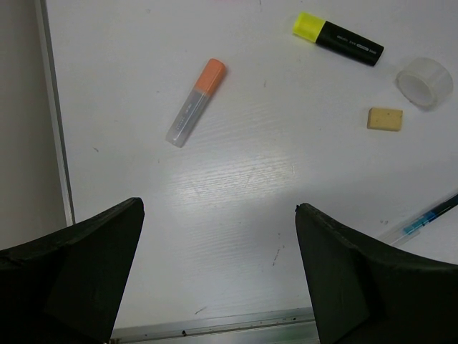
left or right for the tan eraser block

My answer: right.

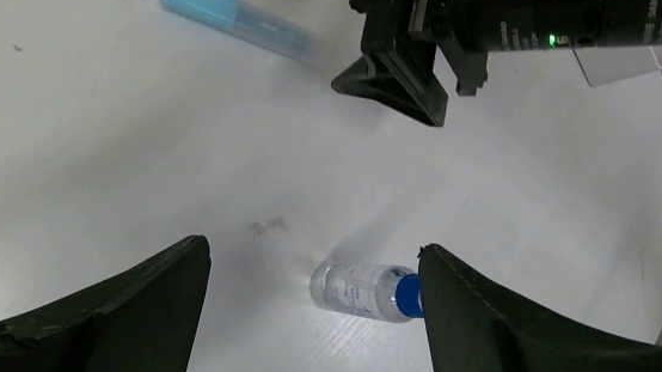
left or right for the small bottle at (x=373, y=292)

My answer: right.

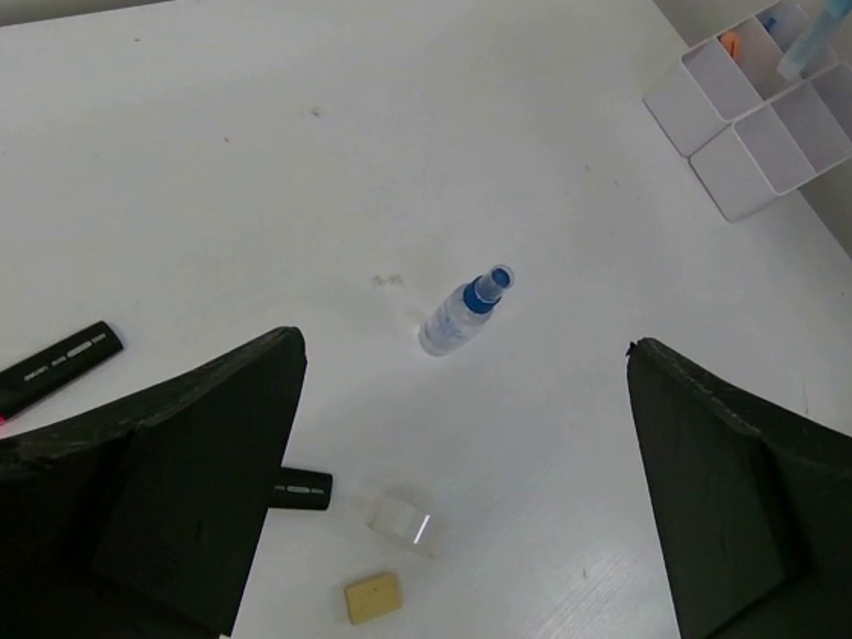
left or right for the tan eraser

My answer: left.

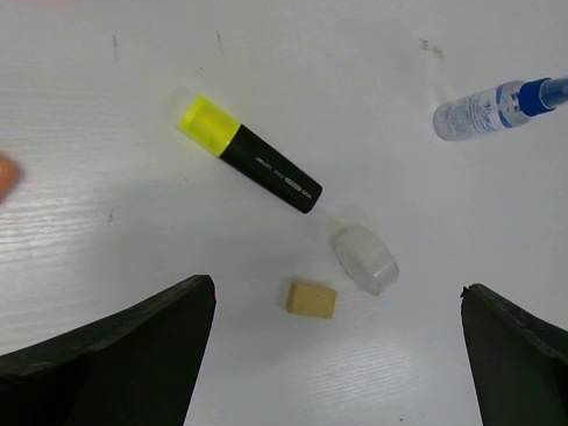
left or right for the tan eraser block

My answer: left.

